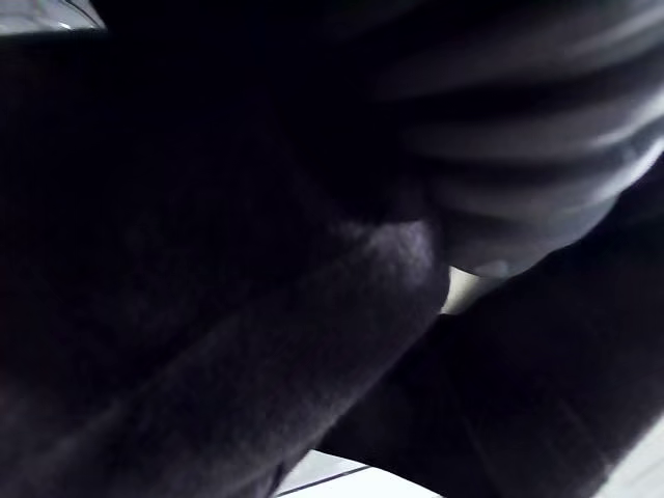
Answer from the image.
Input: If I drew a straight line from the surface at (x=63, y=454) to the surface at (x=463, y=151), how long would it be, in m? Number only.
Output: 0.08
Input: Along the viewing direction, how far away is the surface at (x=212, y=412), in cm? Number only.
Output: 6
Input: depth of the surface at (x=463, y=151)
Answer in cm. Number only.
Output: 6
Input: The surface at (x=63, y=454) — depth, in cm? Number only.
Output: 5
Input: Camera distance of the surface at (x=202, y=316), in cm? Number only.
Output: 6
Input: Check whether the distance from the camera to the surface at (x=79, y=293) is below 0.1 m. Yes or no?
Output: Yes
